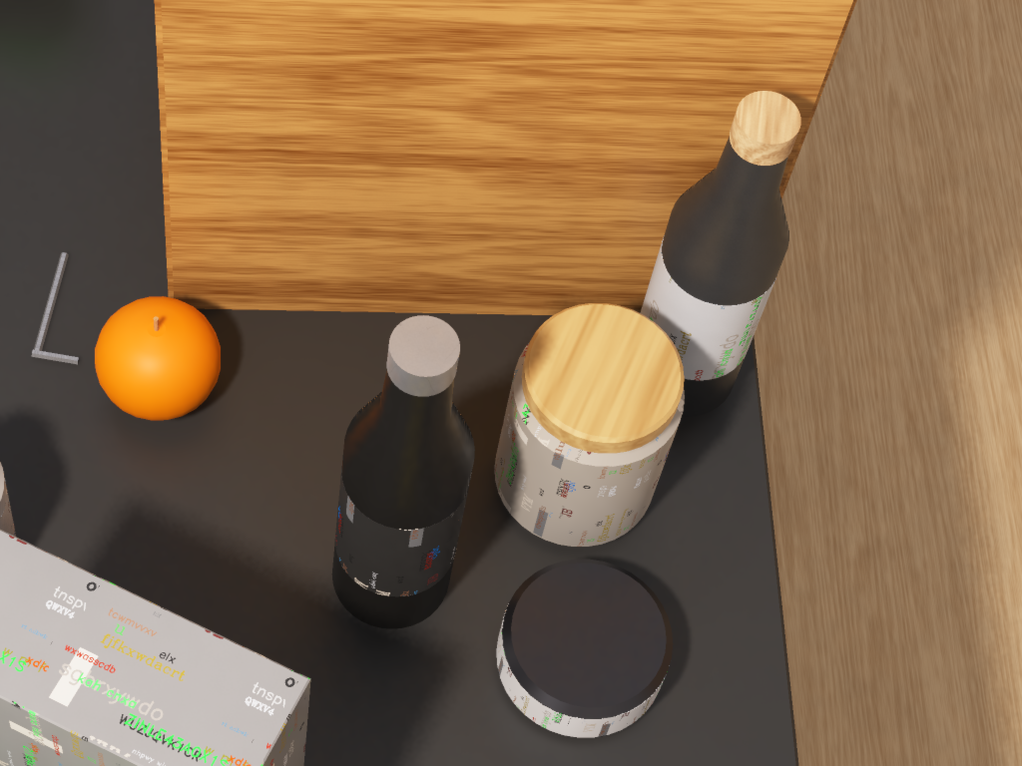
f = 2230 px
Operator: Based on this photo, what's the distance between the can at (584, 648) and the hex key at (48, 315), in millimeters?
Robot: 341
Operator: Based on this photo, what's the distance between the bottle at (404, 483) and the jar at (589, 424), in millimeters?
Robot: 110
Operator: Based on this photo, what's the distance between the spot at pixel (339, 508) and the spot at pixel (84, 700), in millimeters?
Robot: 212
